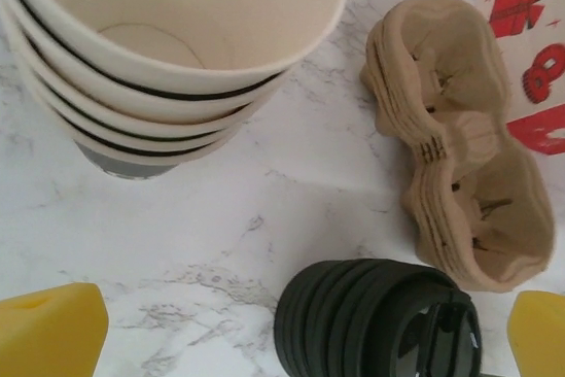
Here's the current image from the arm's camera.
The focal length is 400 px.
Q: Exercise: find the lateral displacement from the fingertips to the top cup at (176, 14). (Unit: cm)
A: Left 6.1 centimetres
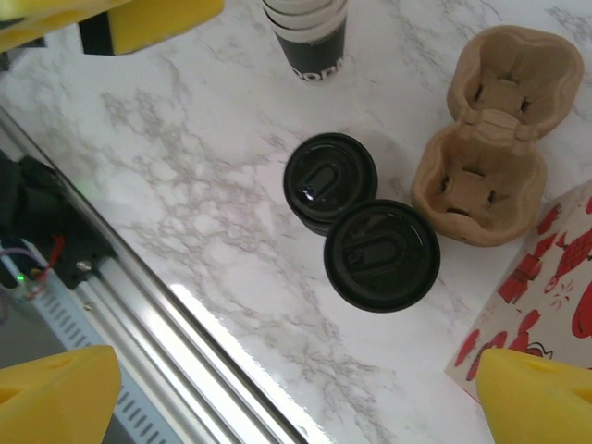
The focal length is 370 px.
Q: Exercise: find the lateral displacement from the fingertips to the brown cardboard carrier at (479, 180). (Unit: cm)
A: Right 18.1 centimetres
